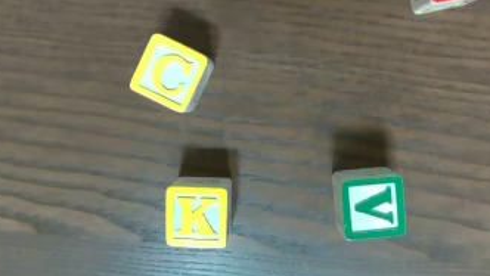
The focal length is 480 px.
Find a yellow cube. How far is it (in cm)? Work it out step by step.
Location: (171, 74)
Opposite edges: (140, 60), (203, 89)
Span in pixels = sqrt((203 - 140)^2 + (89 - 60)^2) = 69 px
Actual span: about 3.3 cm
Depth = focal length * actual span / span in pixels = 480 * 3.3 / 69 = 23.0 cm
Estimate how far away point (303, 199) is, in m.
0.26
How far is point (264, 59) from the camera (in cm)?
25.8
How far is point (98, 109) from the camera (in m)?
0.26
